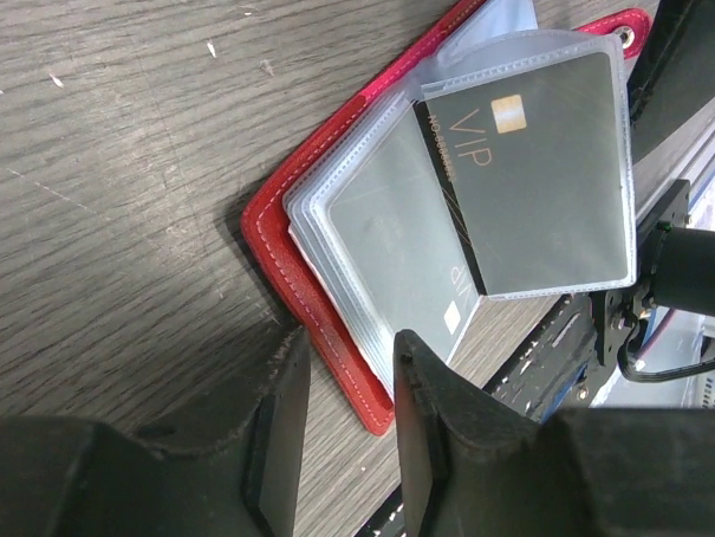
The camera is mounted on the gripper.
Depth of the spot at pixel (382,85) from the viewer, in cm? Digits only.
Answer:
15.4
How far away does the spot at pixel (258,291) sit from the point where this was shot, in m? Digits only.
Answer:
0.138
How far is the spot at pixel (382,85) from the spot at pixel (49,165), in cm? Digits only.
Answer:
9.5
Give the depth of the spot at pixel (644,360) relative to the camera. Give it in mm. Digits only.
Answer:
446
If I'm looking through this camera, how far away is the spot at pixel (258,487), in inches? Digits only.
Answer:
2.8
